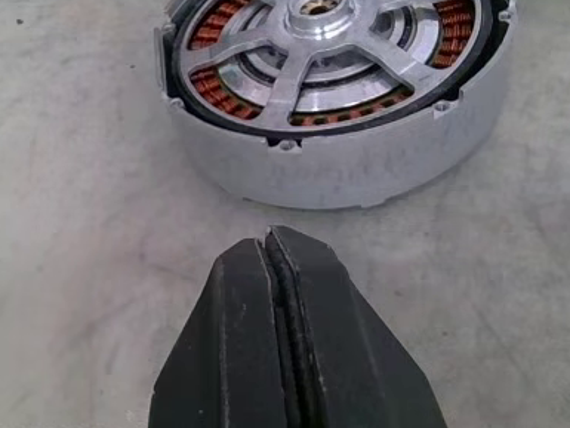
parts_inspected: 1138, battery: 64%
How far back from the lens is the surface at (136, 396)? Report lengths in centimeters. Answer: 13.6 centimetres.
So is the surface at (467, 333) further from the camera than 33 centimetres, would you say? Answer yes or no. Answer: No.
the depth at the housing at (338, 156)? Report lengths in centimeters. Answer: 13.8 centimetres.
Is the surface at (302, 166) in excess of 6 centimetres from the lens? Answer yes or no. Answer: Yes.
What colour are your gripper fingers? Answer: Black
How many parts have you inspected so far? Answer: I have inspected 1138 parts so far.
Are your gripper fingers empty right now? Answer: Yes, they're empty
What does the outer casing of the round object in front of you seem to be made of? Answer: Metal
